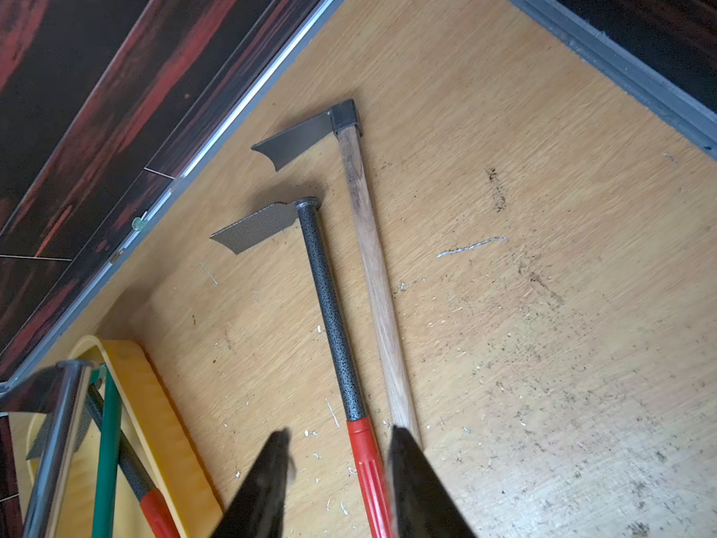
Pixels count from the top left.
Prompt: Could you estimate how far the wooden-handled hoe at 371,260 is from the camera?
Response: Approximately 34.0 cm

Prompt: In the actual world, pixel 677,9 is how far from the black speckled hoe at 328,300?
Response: Approximately 37.2 cm

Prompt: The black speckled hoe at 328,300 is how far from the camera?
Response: Approximately 34.7 cm

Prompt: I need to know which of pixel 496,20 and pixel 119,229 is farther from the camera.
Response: Pixel 119,229

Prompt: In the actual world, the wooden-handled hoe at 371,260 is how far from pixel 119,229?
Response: Approximately 49.4 cm

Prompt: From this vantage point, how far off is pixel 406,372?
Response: Approximately 32.8 cm

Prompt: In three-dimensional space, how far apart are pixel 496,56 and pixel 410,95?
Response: Approximately 8.9 cm

